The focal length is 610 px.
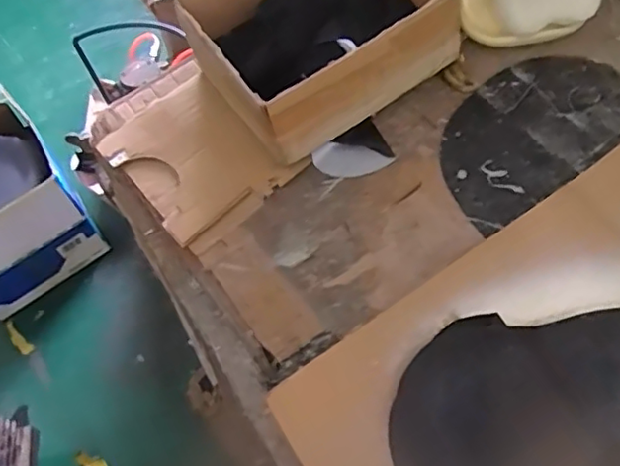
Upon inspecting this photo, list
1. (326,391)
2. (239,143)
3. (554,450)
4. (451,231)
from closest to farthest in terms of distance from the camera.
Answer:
1. (554,450)
2. (326,391)
3. (451,231)
4. (239,143)

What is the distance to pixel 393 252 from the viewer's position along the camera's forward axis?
2.637 feet

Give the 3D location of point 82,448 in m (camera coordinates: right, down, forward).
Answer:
(-0.547, 0.516, 1.536)

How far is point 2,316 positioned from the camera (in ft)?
5.65

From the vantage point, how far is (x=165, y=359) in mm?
1633

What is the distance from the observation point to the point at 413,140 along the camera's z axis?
34.49 inches

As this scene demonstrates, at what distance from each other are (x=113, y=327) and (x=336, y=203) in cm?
106.8

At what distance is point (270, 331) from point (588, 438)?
0.38 metres

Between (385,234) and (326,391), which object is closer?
(326,391)

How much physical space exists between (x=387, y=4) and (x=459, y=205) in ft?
1.17

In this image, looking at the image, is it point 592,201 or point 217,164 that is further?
point 217,164

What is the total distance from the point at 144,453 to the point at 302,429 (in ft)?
3.02

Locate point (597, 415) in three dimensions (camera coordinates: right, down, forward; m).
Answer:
(0.300, 0.188, 0.642)

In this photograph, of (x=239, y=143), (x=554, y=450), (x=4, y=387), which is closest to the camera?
(x=554, y=450)

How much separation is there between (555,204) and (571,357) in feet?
0.73

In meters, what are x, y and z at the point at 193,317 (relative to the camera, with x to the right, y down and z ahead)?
(-0.156, 0.111, 0.837)

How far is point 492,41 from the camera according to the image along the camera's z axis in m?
0.91

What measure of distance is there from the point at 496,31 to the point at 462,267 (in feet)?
1.28

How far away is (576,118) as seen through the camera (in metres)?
0.87

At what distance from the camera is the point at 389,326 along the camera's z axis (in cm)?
74.8

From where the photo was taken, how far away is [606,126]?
856 mm

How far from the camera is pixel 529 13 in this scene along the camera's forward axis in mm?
886

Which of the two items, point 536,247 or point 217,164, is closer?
point 536,247
